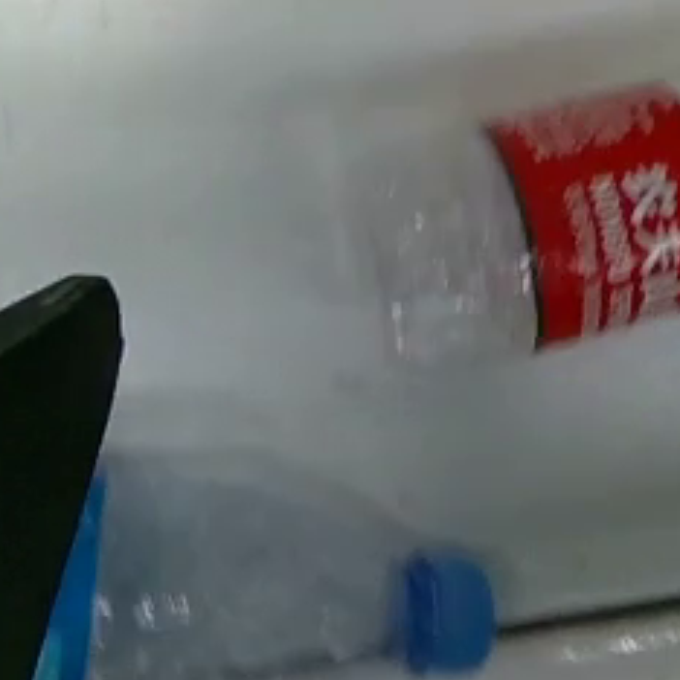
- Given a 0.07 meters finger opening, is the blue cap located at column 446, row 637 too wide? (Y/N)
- N
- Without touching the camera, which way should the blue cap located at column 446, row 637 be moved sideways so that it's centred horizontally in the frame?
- left
